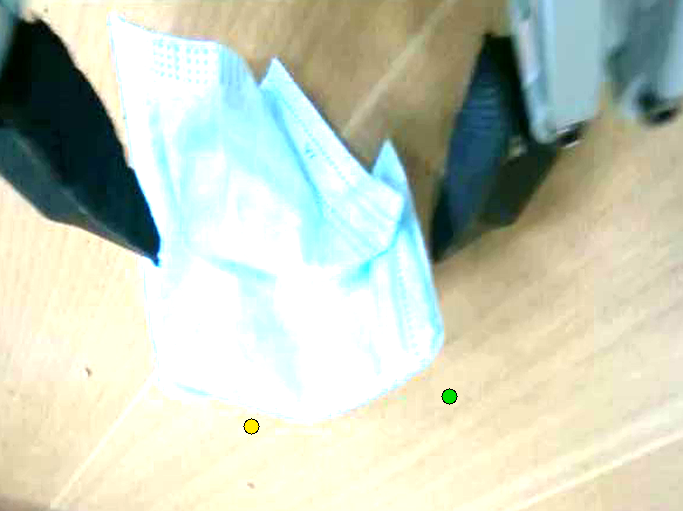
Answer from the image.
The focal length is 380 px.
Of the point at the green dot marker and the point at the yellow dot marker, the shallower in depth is the point at the green dot marker.
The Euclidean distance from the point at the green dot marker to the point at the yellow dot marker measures 92 mm.
